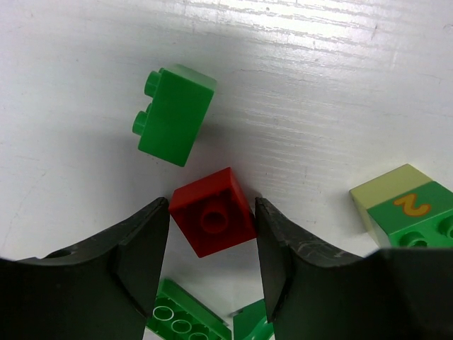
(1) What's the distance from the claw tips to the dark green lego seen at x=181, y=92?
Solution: 0.070 m
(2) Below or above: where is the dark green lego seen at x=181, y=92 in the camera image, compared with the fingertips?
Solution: above
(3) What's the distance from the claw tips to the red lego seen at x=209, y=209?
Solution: 0.022 m
